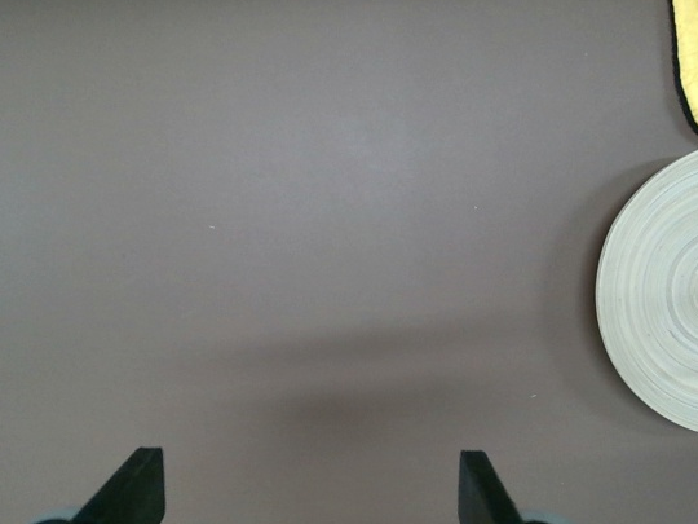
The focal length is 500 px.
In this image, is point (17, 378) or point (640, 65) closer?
point (640, 65)

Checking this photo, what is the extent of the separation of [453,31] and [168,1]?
11.72 inches

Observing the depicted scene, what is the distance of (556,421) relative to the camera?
53.8 centimetres

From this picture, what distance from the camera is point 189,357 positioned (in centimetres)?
54.3

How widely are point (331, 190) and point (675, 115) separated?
36.3cm

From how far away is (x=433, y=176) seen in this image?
0.527m

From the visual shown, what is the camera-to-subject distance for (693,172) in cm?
48.9

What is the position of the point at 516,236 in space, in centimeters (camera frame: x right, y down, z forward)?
(17.6, -2.7, 52.8)

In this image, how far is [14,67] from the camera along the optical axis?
0.532 metres

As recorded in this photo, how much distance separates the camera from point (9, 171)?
53.9 centimetres

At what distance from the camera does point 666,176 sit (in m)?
0.485

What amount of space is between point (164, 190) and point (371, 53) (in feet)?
0.857

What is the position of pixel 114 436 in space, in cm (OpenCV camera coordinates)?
(-26.3, 19.5, 55.2)

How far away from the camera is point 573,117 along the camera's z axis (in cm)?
52.0

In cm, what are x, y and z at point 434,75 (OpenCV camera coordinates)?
(8.9, -19.2, 52.0)

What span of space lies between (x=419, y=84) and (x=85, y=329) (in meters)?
0.446

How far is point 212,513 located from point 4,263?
36.0cm

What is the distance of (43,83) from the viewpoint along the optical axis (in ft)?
1.745

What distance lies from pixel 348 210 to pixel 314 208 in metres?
0.036
